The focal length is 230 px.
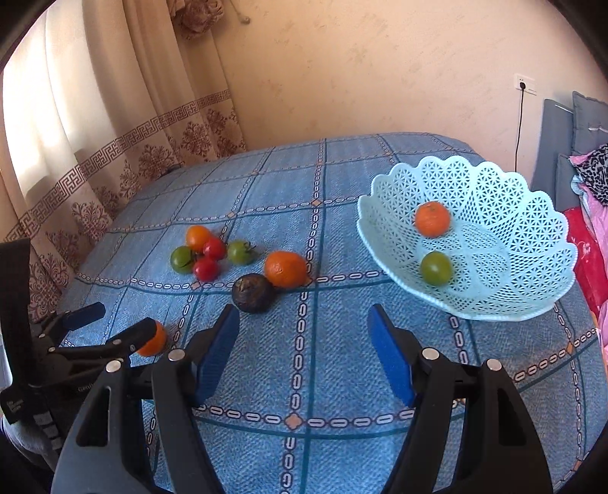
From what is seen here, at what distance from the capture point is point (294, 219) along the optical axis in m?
0.299

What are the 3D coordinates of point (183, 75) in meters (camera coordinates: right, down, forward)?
(-0.407, -0.597, 0.559)

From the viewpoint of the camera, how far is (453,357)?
0.133 metres

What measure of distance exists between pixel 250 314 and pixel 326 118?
3.389 feet

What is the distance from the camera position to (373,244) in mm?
180

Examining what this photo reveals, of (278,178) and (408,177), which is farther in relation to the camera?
(278,178)

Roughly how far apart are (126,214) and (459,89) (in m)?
1.355

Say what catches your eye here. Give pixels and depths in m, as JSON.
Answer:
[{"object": "pale blue lattice plastic basket", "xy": [494, 300], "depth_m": 0.142}]

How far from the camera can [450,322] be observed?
15.4 centimetres

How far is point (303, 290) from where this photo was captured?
8.55 inches

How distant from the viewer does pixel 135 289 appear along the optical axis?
25.2cm

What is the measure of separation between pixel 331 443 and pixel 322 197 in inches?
11.28

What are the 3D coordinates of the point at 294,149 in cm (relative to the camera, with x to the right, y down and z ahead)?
(-1.6, -22.6, 49.6)

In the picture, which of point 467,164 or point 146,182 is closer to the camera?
point 467,164

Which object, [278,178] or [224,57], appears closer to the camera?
[278,178]

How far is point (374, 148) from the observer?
40.9cm

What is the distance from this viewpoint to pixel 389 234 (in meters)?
0.216

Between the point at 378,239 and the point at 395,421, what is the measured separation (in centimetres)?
15.0
